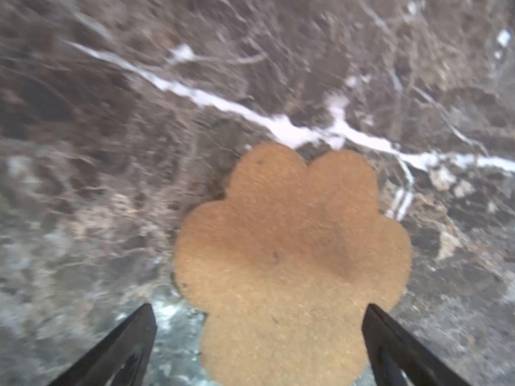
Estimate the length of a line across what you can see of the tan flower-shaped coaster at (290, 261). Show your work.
Actual size ~ 11.8 cm
Edges: (173, 264), (411, 264)
Apparent size = 411 - 173 = 238 px
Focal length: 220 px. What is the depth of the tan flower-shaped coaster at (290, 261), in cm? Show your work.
Depth = focal length * actual size / apparent size = 220 * 11.8 / 238 = 10.9 cm
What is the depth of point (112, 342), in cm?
7.1
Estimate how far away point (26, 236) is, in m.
0.102
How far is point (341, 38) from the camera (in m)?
0.100
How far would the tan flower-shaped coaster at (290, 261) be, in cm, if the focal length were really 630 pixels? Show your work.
Depth = focal length * actual size / apparent size = 630 * 11.8 / 238 = 31.2 cm
